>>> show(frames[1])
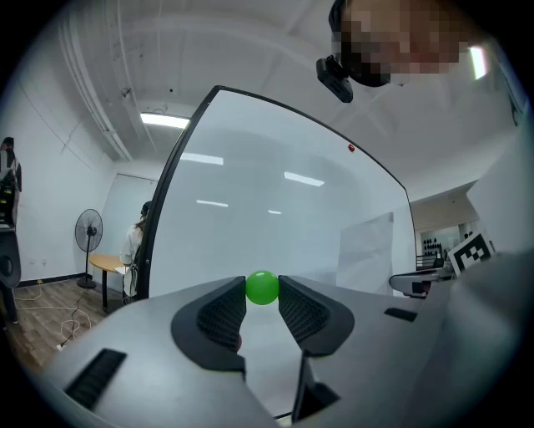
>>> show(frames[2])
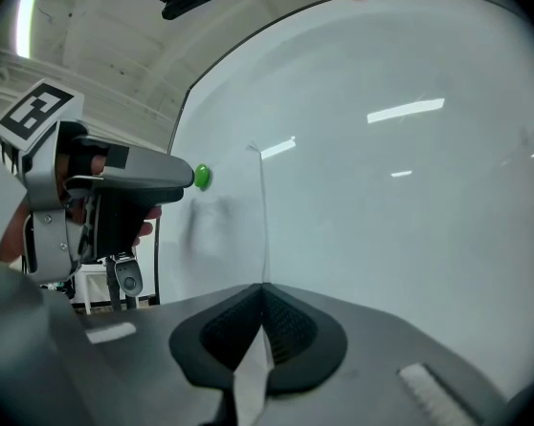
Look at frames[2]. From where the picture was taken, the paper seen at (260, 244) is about 11.3 centimeters away.
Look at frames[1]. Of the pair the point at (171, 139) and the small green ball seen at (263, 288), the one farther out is the point at (171, 139).
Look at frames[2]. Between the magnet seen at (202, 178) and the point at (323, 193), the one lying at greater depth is the magnet seen at (202, 178).
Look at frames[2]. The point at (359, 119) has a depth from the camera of 8.2 centimeters.
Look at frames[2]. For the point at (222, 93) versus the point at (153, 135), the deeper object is the point at (153, 135).
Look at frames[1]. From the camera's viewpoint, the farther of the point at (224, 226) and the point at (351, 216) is the point at (351, 216).
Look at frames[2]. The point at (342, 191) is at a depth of 8.5 centimeters.
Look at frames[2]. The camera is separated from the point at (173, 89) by 178.1 centimeters.
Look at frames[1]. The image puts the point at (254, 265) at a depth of 18.3 centimeters.
